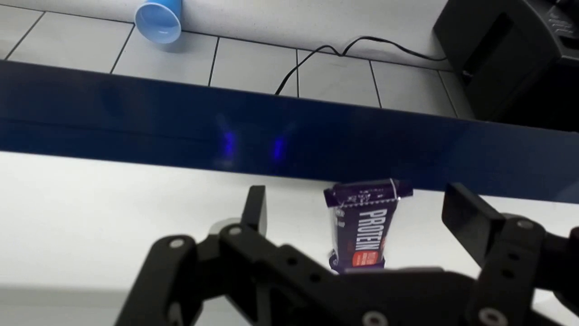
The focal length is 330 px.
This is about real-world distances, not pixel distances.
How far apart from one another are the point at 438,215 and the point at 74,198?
0.824 ft

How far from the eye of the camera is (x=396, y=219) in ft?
0.799

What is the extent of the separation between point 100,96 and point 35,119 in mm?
37

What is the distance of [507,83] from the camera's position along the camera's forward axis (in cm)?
57.9

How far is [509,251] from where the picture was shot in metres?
0.093

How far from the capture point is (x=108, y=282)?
34.6 cm

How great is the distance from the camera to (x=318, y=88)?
795mm

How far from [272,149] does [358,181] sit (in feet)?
0.193

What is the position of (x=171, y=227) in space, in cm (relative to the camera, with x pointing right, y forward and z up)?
(-9.1, 24.7, -5.1)

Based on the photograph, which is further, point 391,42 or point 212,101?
point 391,42

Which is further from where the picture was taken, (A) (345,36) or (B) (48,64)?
(A) (345,36)

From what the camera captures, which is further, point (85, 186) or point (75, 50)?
point (75, 50)

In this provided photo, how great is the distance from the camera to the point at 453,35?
2.454 ft

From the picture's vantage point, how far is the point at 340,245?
23.8 cm

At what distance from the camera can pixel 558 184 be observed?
0.794ft

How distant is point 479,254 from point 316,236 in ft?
0.480

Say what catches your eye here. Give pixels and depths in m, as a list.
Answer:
- dark purple packet [366,231]: 0.222 m

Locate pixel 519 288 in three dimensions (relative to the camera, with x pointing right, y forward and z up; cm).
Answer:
(5.3, 7.8, -3.0)
